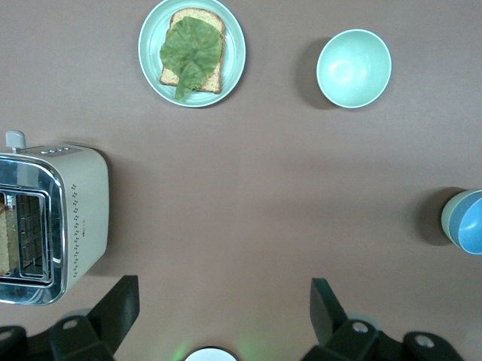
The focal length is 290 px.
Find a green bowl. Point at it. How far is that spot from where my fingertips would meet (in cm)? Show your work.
Where the fingertips would meet: pixel (225, 293), depth ≈ 16.4 cm
Green bowl: pixel (450, 216), depth ≈ 58.8 cm
Ahead = object depth - fingertip depth = 58.8 - 16.4 = 42.4 cm
Right of the fingertips ≈ 43.2 cm
Down from the fingertips ≈ 0.5 cm
Distance = √(ahead² + right² + down²) = √(42.4² + 43.2² + 0.5²) = 60.5 cm
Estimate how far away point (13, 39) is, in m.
0.556
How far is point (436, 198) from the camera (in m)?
0.635
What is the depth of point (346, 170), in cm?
62.0
